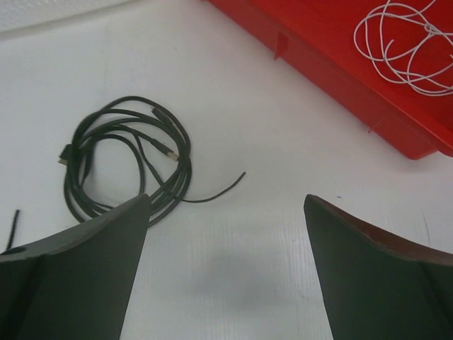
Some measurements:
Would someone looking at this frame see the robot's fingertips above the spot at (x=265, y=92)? No.
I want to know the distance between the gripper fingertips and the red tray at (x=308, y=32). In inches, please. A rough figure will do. The red tray at (x=308, y=32) sits 9 inches from the gripper's fingertips.
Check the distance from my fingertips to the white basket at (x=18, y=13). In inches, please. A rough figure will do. The gap from the gripper tips to the white basket at (x=18, y=13) is around 17 inches.
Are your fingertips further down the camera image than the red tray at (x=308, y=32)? Yes.
